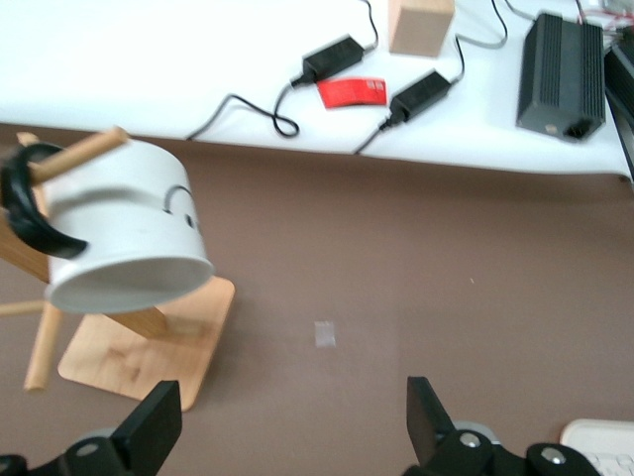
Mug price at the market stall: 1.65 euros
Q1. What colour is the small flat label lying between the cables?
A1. Red

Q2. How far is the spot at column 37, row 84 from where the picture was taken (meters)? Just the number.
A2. 0.622

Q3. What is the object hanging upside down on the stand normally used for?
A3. Drinking hot beverages

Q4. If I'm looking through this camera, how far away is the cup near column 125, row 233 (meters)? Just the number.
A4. 0.211

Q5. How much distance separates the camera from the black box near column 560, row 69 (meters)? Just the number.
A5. 0.643

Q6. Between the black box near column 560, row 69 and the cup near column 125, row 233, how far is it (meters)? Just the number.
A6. 0.729

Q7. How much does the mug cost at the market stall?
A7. The mug costs 1.65 euros.

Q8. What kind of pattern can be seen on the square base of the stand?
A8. Wood grain

